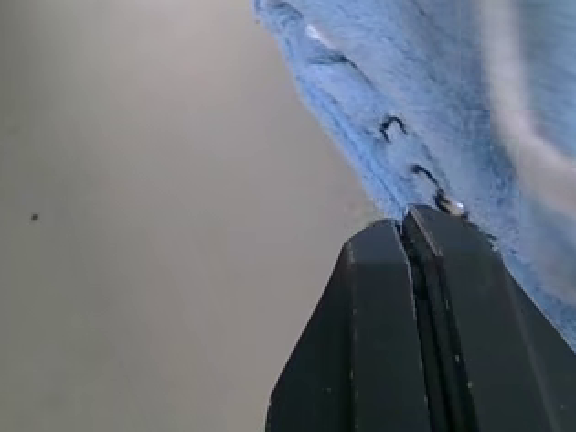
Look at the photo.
Tell me how far into the scene pixel (130, 41) sits, measured from the camera. Use inches. Just the number.
Answer:
9.1
Tell me how far into the scene pixel (425, 401) sits, measured from the camera. Use inches. Just the number.
Answer:
2.4
Tell me how far into the scene pixel (447, 390) sits, measured from the camera. Use inches. Just the number.
Answer:
2.5
Tell me how far into the scene pixel (392, 246) sits, measured from the camera. Use inches. Just the number.
Answer:
3.2
